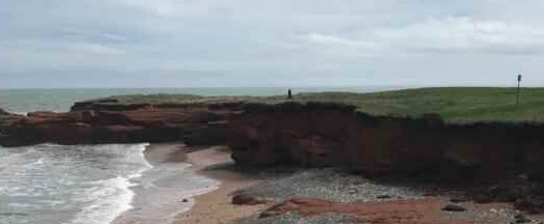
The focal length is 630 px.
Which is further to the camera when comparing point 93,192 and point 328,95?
point 328,95

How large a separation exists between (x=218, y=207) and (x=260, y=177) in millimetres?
7390

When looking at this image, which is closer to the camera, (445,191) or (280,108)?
(445,191)

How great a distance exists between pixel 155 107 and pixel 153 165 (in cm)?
1829

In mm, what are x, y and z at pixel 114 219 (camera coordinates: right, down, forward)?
(-4830, 3293, 19543)

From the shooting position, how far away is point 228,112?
47904 millimetres

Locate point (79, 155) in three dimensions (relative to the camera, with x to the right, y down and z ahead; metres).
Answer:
(-12.11, 2.70, 40.09)

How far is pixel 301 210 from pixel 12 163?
23.9 metres

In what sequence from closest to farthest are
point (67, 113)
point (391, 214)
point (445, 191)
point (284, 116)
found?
point (391, 214)
point (445, 191)
point (284, 116)
point (67, 113)

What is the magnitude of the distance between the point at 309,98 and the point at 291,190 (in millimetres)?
15011

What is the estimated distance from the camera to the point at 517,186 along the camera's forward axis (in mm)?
18991

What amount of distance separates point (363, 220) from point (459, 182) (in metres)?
6.81

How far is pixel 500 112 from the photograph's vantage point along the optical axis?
74.9 feet

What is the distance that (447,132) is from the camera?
22.7 metres

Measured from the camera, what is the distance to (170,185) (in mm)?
26857

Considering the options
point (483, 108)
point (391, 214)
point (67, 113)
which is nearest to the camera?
point (391, 214)

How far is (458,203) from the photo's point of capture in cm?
1821

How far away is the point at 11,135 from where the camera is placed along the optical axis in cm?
4854

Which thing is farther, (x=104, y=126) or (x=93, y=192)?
(x=104, y=126)

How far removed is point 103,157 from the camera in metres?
38.9

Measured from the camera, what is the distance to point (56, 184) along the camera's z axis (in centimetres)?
2751

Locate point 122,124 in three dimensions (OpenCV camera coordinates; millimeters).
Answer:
(-11411, 991, 48687)

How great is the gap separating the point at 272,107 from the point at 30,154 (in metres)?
18.7
